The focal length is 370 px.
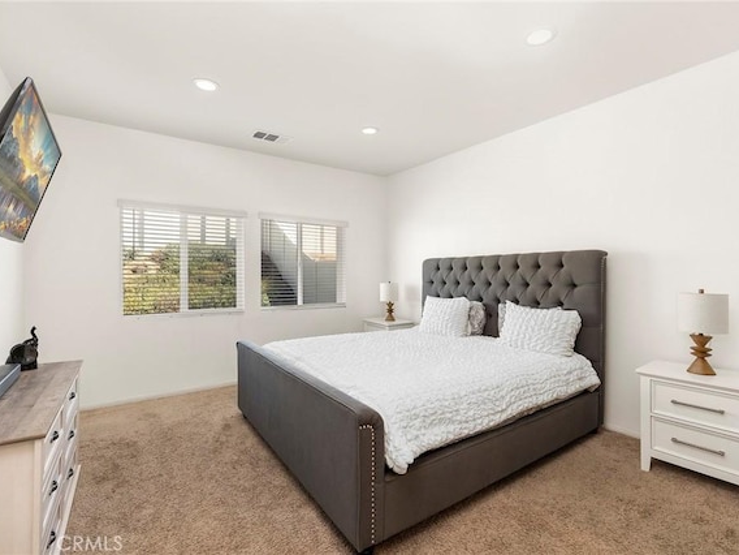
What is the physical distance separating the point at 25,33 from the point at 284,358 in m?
2.44

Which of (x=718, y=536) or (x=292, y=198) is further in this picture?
(x=292, y=198)

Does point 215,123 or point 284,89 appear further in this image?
point 215,123

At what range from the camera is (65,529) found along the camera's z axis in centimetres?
180

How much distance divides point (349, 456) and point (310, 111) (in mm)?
2664

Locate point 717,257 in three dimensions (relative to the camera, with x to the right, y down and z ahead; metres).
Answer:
(2.23, -0.13, 2.41)

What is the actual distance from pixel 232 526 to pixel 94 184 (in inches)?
124

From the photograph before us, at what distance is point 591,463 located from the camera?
243 centimetres

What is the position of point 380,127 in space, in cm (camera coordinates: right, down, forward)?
(10, -139, 346)

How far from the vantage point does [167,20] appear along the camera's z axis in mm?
1997

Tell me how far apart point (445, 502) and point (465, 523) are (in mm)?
147

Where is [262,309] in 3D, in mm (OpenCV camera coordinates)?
(-1227, 366, 4265)

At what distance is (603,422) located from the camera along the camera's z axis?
2.95m

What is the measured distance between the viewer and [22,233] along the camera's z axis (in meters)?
2.26

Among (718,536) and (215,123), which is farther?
(215,123)

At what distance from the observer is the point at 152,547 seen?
1.68m

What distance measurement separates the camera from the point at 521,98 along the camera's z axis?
290 cm

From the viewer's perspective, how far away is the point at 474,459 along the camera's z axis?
194 centimetres

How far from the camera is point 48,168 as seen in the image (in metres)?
2.30

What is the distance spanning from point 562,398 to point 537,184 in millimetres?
1884

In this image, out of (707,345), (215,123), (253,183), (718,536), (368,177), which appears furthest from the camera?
(368,177)

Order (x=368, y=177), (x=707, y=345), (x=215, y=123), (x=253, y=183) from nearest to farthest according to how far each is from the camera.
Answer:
(x=707, y=345)
(x=215, y=123)
(x=253, y=183)
(x=368, y=177)

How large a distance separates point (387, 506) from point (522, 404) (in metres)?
1.04
